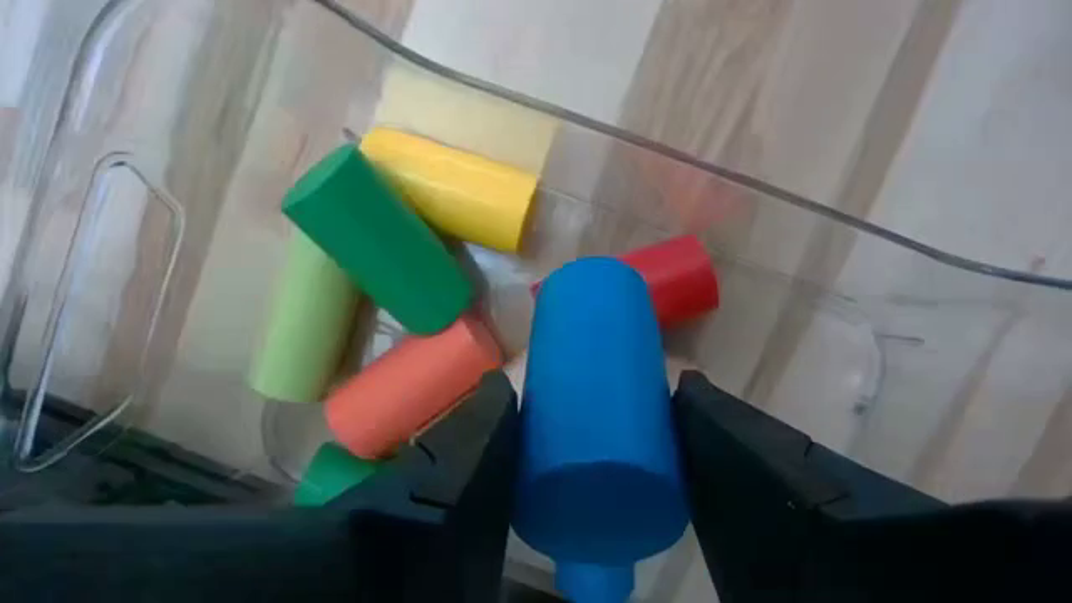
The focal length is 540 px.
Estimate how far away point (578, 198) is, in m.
0.211
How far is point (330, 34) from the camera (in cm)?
20.6
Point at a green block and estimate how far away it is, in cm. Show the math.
Pixel: (344, 208)
Edges: (350, 276), (413, 213)
Span in pixels = √((413 - 350)² + (276 - 213)²) = 89 px
Physical span ≈ 2.8 cm
Distance from the camera = focal length · physical span / span in pixels = 540 · 2.8 / 89 = 17.0 cm
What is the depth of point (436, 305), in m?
0.185
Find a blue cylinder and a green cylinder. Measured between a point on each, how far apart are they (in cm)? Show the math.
Blue cylinder: pixel (600, 513), depth ≈ 8.7 cm
Green cylinder: pixel (314, 304), depth ≈ 18.9 cm
Gap across the image ≈ 9.5 cm
Depth gap = 18.9 - 8.7 = 10.2 cm
Distance = √(gap across the image² + depth gap²) = √(9.5² + 10.2²) = 13.9 cm
